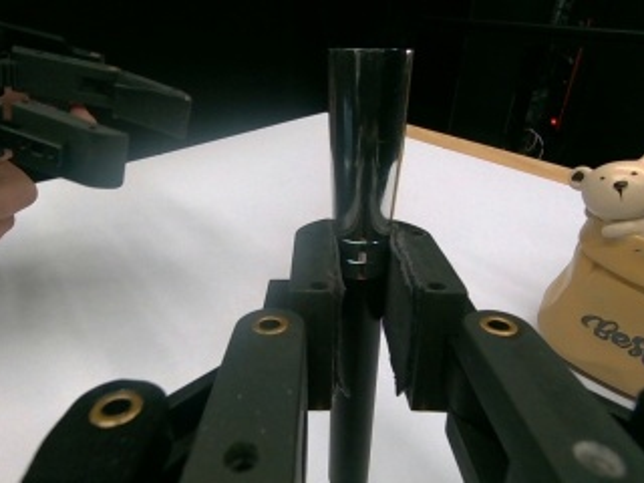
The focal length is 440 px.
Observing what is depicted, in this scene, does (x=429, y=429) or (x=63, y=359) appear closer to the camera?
(x=429, y=429)

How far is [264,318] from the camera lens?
0.214 ft

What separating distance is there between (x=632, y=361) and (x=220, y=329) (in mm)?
197

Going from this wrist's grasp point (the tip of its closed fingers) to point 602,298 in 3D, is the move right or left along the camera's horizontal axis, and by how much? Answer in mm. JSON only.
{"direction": "right", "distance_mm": 112}

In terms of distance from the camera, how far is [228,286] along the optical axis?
277mm

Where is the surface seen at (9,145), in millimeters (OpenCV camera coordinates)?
(-115, -35, 159)

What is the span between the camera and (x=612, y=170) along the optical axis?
173mm

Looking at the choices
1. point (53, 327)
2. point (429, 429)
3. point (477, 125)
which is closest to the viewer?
point (429, 429)

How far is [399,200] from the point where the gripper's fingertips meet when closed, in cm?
27.7

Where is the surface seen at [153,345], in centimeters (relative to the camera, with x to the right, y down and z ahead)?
(-9.0, 5.5, 23.2)

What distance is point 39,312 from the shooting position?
25.5cm

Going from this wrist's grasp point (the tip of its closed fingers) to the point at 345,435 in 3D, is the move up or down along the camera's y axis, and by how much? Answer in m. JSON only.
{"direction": "down", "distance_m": 0.039}

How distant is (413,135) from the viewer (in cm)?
58.8

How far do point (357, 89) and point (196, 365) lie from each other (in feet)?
0.61

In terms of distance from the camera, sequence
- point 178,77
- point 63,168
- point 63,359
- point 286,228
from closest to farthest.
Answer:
point 63,168, point 63,359, point 286,228, point 178,77

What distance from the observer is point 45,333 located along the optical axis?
240mm

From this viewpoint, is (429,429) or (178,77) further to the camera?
(178,77)

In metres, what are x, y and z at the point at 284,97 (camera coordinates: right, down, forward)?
(-0.119, -0.462, 1.401)

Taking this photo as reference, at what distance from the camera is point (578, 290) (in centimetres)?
19.7

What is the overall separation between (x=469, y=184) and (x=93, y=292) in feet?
1.06

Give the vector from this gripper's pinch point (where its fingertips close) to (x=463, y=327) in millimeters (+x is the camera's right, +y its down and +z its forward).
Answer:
(14, 7, -44)

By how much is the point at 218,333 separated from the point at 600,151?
5.879ft

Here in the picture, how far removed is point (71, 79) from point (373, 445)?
22.2 cm

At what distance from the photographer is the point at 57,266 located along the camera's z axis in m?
0.30

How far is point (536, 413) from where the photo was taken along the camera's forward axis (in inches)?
1.95

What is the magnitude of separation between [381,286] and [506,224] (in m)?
0.29
